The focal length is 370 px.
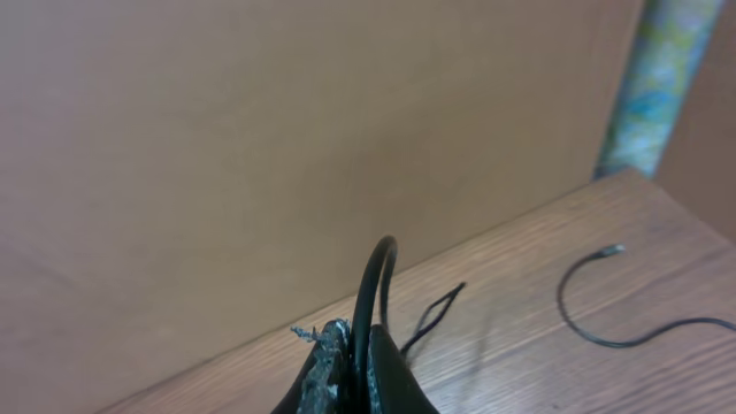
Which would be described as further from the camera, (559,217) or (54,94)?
(559,217)

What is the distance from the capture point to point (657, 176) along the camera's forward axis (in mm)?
541

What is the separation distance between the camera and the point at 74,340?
1.505ft

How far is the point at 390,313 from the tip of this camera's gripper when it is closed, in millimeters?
475

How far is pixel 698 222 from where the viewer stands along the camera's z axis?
498mm

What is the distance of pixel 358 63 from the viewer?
13.00 inches

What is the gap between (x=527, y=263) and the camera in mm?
536

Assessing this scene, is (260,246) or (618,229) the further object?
(618,229)

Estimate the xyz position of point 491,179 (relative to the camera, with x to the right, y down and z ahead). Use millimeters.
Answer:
(170, -33, 500)

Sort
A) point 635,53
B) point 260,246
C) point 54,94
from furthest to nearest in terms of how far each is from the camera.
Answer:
point 635,53
point 260,246
point 54,94

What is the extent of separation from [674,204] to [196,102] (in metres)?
0.622

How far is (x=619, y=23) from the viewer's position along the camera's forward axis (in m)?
0.385

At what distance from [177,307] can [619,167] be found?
2.232 ft

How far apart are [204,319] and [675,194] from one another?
0.682 m

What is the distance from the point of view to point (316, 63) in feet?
1.046

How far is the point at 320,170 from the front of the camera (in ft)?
1.312

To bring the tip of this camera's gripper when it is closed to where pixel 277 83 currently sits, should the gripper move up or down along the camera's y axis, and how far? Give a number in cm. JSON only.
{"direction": "up", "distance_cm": 13.9}

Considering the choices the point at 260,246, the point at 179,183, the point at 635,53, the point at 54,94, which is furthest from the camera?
the point at 635,53

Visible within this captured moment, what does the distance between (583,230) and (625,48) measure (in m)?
0.249

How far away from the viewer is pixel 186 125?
321 mm

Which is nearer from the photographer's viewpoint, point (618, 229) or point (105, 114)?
point (105, 114)

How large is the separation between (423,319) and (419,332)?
0.83 inches

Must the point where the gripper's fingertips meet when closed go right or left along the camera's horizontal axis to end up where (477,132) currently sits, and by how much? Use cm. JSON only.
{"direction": "right", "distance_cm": 13.1}

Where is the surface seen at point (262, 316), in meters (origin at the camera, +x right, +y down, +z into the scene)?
(-0.151, 0.165, 0.549)

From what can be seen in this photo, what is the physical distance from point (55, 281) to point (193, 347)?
0.713 feet

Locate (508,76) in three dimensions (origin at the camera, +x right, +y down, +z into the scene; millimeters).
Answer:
(151, -134, 389)

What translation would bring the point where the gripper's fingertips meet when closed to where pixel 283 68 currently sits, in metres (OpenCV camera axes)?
(-0.068, -0.149, 0.218)
